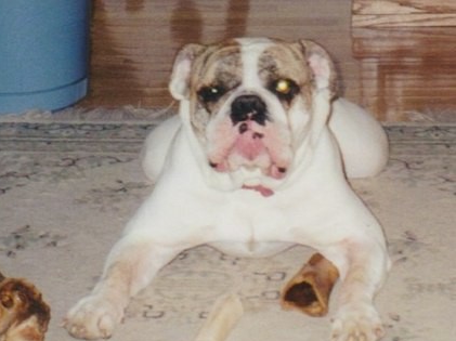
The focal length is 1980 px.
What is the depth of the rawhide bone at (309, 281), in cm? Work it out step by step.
Edges: (320, 254), (301, 312)
Real size: about 11.2 cm
Size in the image = sqrt((320 - 301)^2 + (312 - 254)^2) = 61 px
Distance from the camera = focal length * real size / size in the image = 1980 * 11.2 / 61 = 363.5 cm
